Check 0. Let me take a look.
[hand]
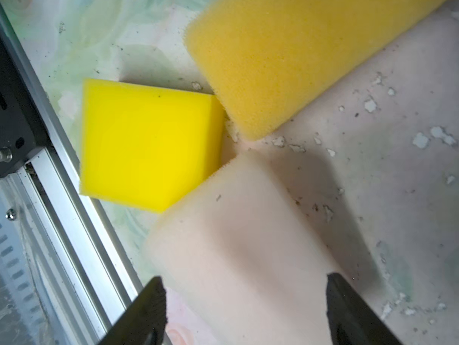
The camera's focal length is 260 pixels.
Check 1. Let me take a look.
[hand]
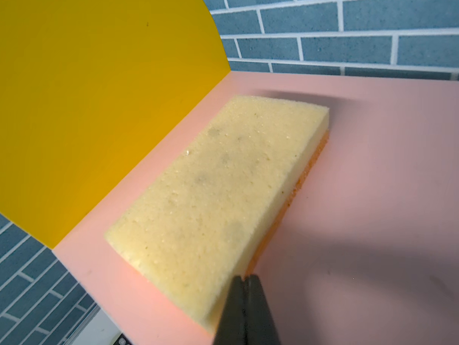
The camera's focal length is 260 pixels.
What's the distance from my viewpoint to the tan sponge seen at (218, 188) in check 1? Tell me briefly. Depth: 126 millimetres.
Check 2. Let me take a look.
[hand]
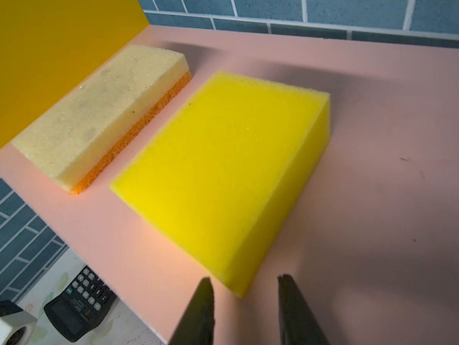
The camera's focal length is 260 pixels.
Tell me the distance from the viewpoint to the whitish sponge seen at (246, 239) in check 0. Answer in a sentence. It's about 131 millimetres away.
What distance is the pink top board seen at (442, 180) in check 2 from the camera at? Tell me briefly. Close to 111 millimetres.
